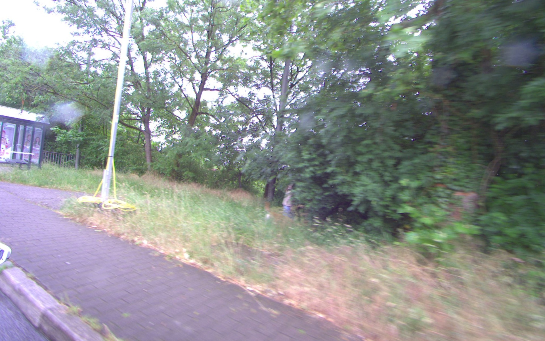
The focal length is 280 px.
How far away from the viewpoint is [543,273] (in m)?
3.13

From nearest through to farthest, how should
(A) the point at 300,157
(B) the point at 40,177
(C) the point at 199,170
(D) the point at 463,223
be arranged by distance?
1. (D) the point at 463,223
2. (A) the point at 300,157
3. (B) the point at 40,177
4. (C) the point at 199,170

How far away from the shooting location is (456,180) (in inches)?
151

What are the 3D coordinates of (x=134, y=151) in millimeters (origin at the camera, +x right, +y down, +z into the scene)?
(-7955, -1467, 15973)

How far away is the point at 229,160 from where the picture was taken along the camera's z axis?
44.6 ft

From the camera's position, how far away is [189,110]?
1737cm

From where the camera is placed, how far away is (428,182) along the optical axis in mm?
3889

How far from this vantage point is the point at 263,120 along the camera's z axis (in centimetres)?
1468

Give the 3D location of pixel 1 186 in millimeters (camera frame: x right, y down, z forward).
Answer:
(-8714, 257, 8973)

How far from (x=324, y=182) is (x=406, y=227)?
68.7 inches

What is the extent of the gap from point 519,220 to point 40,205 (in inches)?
368

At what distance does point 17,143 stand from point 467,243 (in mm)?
19996

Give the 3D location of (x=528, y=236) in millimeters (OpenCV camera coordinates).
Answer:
(3062, 676, 3365)

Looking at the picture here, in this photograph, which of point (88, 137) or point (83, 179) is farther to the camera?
point (88, 137)

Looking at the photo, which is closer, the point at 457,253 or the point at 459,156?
the point at 457,253

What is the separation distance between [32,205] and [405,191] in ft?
26.9

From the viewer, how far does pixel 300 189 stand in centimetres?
627

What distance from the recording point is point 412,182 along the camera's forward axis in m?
3.96

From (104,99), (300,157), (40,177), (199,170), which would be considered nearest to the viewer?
(300,157)

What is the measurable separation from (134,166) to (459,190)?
15.3m

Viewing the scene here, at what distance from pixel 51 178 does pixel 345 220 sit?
1141 centimetres

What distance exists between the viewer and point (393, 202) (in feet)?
13.9

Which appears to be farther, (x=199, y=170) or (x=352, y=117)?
(x=199, y=170)
